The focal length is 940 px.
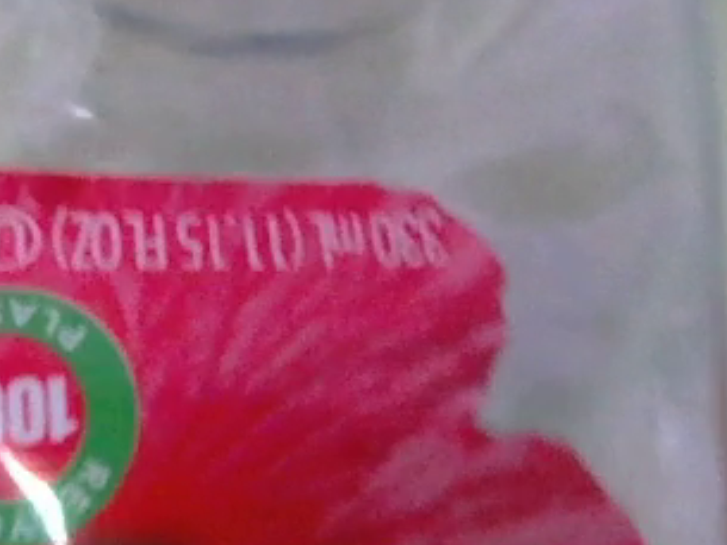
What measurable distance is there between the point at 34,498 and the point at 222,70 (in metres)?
0.053

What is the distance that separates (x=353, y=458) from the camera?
6.3 centimetres

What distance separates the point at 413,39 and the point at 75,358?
60 mm

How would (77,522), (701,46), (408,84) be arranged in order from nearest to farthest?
(77,522)
(408,84)
(701,46)

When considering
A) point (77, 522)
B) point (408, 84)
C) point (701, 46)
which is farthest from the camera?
point (701, 46)

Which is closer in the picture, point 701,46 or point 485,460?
point 485,460

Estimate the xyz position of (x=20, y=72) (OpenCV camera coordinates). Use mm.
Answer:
(-34, -20, 90)

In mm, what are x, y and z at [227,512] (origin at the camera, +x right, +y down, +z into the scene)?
(-9, 16, 61)

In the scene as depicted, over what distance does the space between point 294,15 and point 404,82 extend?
1.4cm

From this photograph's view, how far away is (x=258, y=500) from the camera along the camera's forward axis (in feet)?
0.202

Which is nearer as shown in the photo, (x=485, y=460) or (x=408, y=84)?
(x=485, y=460)

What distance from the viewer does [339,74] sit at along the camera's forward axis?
102 millimetres

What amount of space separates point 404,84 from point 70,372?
0.056 meters

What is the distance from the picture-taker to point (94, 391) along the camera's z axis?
2.37 inches

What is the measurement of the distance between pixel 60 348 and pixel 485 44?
0.065 m

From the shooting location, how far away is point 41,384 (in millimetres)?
60

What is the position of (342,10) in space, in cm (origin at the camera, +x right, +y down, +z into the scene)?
(-0.3, -2.9, 10.4)

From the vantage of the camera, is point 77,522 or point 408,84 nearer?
point 77,522

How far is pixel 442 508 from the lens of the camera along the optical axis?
0.212ft

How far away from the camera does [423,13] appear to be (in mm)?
106

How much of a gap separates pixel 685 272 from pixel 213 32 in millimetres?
64

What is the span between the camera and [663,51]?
0.119 meters

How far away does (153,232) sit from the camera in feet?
0.206
